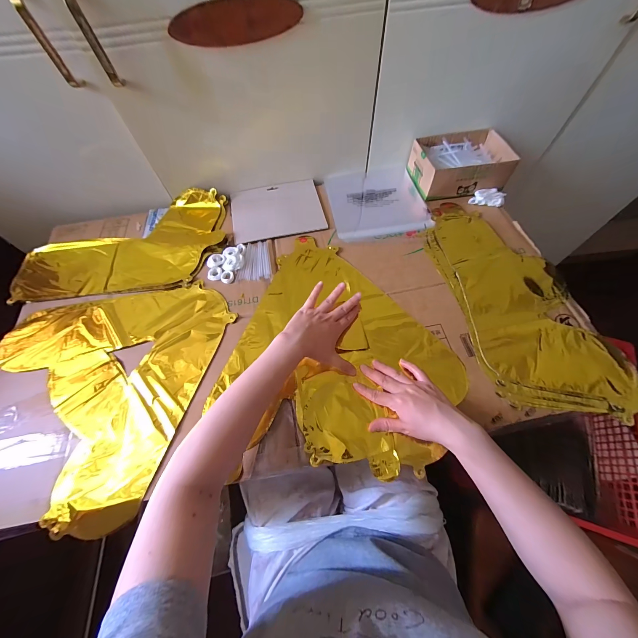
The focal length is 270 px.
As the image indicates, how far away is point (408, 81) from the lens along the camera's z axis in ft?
1.843

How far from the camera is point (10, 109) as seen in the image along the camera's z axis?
882mm

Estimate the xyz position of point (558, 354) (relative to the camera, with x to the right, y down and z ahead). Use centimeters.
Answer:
(37.2, 5.6, 41.8)

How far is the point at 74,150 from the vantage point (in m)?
1.062

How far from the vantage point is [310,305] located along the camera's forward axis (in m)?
0.446

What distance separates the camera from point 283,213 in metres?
0.628

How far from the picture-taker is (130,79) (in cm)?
43.3

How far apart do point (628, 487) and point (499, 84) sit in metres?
0.953

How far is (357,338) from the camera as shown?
450 millimetres

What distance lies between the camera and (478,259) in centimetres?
50.0

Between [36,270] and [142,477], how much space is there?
0.512 m

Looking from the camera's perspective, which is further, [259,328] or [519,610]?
[519,610]

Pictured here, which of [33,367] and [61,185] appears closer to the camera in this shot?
[33,367]

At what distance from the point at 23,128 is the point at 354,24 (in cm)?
115.0

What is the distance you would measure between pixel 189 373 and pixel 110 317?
0.639 feet

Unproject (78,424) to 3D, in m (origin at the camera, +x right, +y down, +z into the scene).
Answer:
(-0.355, 0.156, 0.397)

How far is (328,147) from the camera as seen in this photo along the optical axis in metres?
0.633

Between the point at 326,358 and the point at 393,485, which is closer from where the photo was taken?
the point at 326,358

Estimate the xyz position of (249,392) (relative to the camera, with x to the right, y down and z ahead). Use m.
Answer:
(-0.085, 0.089, 0.328)

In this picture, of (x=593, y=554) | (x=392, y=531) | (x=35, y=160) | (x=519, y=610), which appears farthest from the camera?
(x=35, y=160)

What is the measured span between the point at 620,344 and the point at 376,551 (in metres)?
0.874

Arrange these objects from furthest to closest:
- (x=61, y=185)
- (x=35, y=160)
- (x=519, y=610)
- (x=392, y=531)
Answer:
(x=61, y=185)
(x=35, y=160)
(x=519, y=610)
(x=392, y=531)

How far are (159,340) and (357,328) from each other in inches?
13.38
